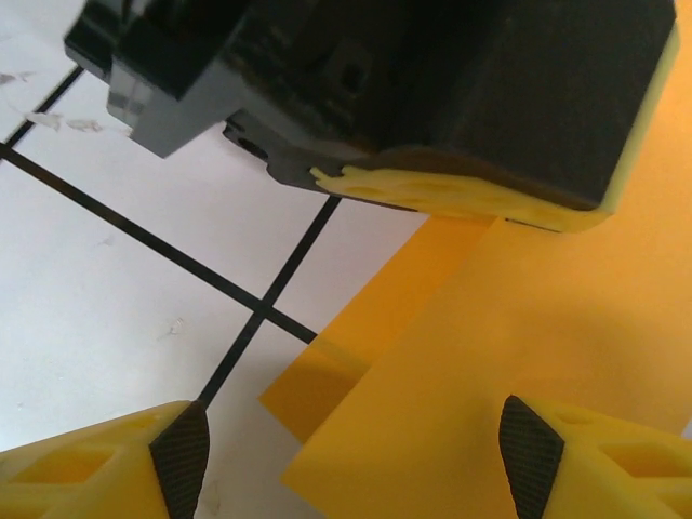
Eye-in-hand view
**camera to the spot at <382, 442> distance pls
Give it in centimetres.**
11.4

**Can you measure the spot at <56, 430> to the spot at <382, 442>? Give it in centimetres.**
8.9

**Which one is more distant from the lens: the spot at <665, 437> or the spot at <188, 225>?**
spot at <188, 225>

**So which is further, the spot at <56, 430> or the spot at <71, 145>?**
spot at <71, 145>

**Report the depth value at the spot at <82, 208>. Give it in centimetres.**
13.3

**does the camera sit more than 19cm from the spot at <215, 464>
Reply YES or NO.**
NO

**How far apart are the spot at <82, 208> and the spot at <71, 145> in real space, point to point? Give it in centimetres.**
2.3

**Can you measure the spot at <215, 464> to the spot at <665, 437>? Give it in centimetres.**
10.3

